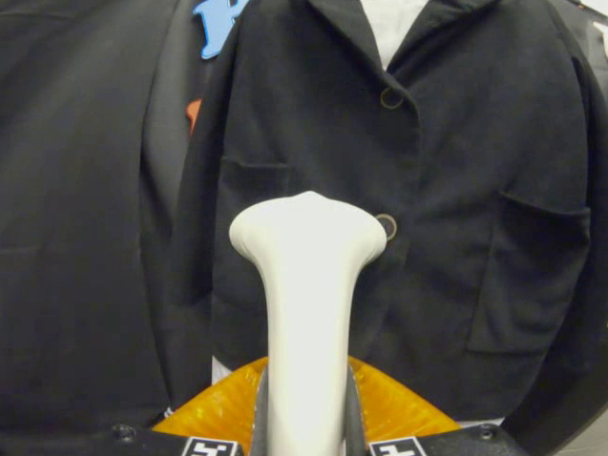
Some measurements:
The steamer at (305,347) lies at roughly 117 mm from the camera.
The Euclidean distance from the patch pocket at (531,272) to the jacket at (399,205) measures 127 mm.
The z-distance from the camera to the patch pocket at (531,272) is 192 mm.
Along the camera's viewing axis, point (108,359) is 688 mm out.
